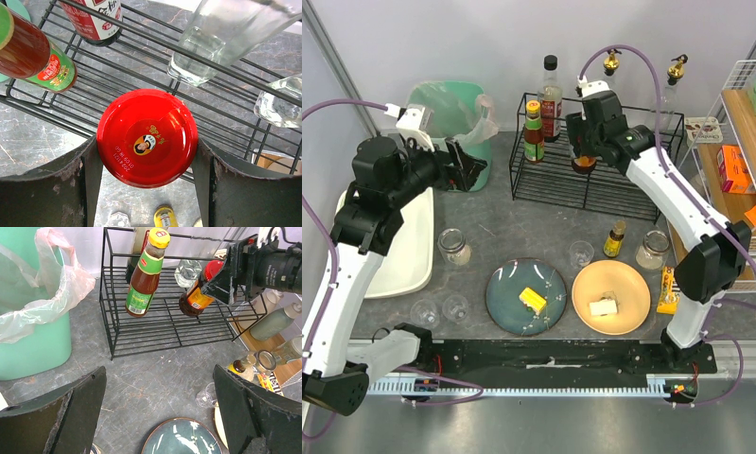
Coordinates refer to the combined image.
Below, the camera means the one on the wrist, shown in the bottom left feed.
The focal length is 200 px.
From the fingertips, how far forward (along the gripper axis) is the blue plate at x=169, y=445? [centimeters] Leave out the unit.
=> 4.0
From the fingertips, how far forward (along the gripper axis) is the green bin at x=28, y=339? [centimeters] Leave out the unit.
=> 13.1
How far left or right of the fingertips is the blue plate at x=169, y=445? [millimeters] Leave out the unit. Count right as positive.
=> 20
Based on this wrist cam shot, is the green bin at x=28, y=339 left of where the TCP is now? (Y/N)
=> Y
